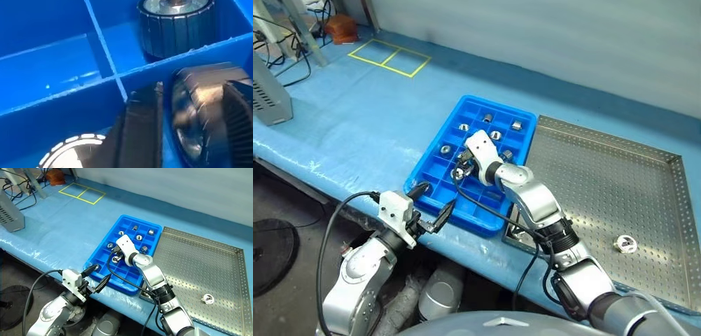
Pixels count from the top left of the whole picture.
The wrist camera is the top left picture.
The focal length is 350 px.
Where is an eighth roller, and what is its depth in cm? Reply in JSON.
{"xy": [196, 110], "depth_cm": 10.4}
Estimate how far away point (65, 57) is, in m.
0.153
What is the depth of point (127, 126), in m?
0.074
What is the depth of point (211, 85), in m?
0.107
